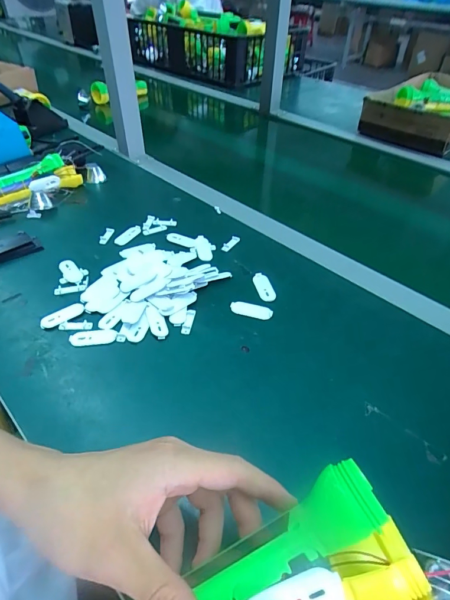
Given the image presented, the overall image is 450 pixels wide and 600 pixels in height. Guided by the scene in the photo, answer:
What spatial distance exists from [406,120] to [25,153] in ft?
2.65

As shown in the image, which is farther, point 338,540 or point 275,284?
point 275,284

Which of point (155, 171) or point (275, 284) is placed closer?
point (275, 284)

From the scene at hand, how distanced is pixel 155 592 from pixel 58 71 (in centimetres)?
199.6

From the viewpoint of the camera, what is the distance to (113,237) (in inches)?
21.52

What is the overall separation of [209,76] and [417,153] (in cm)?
89.4

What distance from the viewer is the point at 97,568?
176mm

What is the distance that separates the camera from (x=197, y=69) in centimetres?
141.9

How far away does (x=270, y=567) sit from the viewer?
0.575 feet

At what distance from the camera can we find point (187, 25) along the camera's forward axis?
1.40 metres

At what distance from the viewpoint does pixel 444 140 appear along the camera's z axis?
0.81m

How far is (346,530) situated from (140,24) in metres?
1.78

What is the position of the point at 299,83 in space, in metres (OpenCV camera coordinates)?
(0.278, -0.806, 1.354)

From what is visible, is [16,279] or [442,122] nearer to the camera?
[16,279]

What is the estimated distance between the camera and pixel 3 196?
59.8 cm

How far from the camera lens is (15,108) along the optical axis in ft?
2.67

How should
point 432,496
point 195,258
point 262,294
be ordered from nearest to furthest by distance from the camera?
1. point 432,496
2. point 262,294
3. point 195,258

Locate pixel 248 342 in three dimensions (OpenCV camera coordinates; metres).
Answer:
(0.027, 0.048, 0.410)

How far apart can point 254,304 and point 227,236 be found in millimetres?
140

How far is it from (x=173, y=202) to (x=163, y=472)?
521 mm

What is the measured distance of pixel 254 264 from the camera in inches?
19.97

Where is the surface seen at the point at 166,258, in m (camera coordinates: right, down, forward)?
(-0.080, -0.057, 0.502)

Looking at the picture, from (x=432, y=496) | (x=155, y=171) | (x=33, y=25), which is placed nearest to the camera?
(x=432, y=496)
